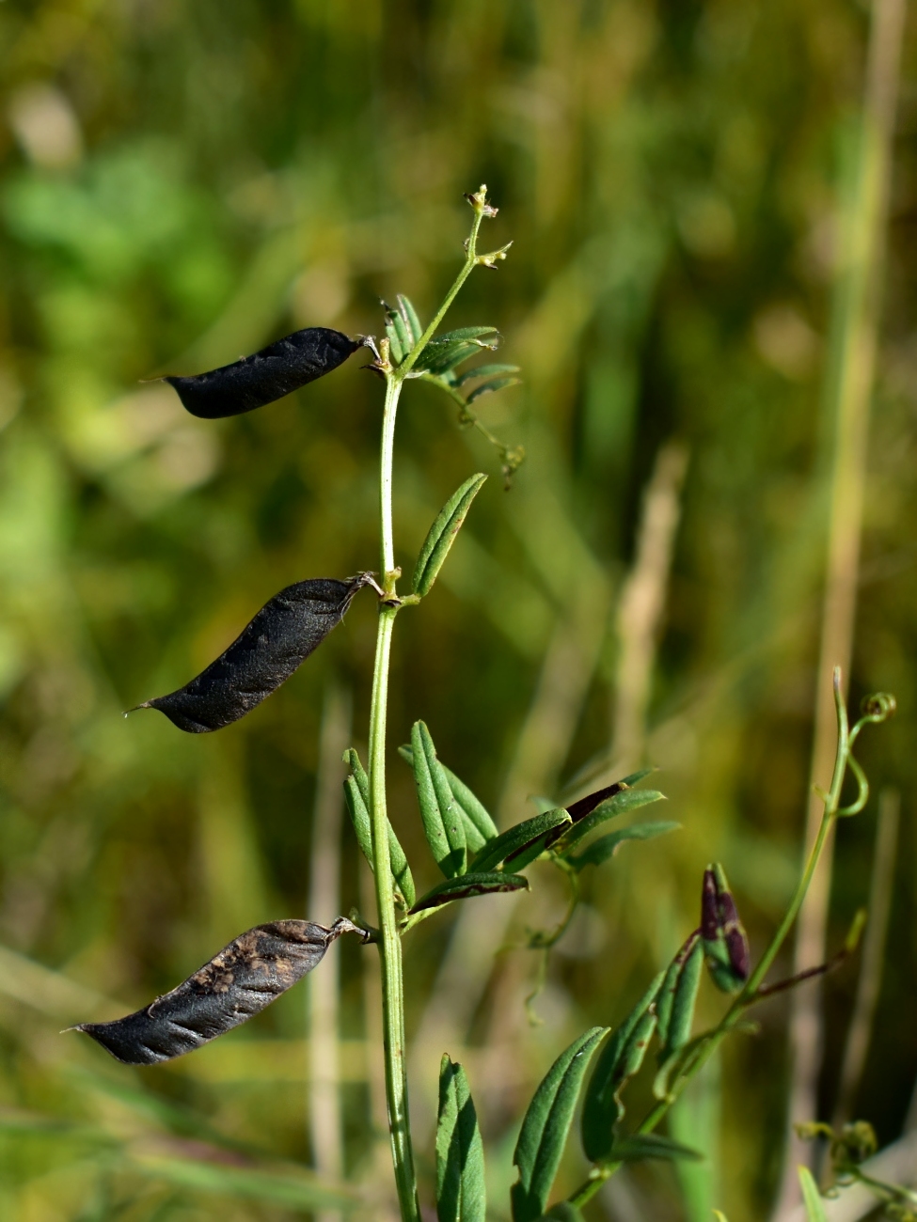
Could you tell me how long the dried seed pod at <219, 993> is in the real world? Give it in centimeters. Round it. Just the number. -> 3
